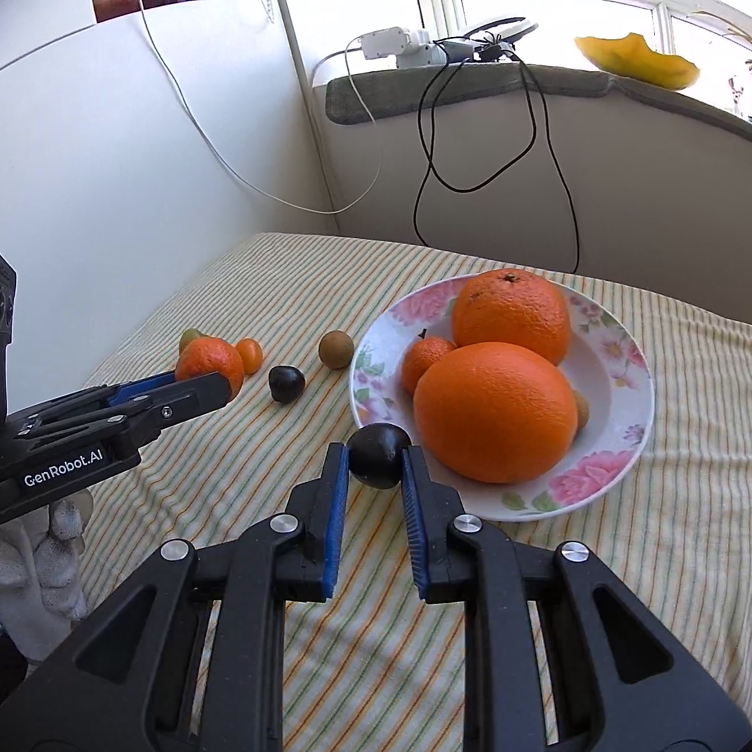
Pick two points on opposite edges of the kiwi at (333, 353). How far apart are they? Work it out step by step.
Physical span ≈ 2.6 cm
Edges: (327, 366), (344, 332)
Apparent span = √((344 - 327)² + (366 - 332)²) = 38 px
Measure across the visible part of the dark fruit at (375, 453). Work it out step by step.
Physical span ≈ 2.2 cm
Edges: (367, 485), (384, 423)
Apparent span = √((384 - 367)² + (485 - 423)²) = 64 px
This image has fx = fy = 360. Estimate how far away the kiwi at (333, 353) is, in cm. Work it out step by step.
Depth = focal length · physical span / apparent span = 360 · 2.6 / 38 = 24.6 cm
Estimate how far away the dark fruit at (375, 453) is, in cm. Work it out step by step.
Depth = focal length · physical span / apparent span = 360 · 2.2 / 64 = 12.4 cm
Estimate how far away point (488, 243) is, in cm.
49.1
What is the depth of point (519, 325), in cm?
17.0
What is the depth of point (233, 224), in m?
0.450
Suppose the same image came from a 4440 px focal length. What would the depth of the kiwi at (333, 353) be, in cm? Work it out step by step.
Depth = focal length · physical span / apparent span = 4440 · 2.6 / 38 = 303.8 cm
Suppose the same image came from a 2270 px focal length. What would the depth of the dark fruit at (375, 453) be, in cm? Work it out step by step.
Depth = focal length · physical span / apparent span = 2270 · 2.2 / 64 = 78.0 cm
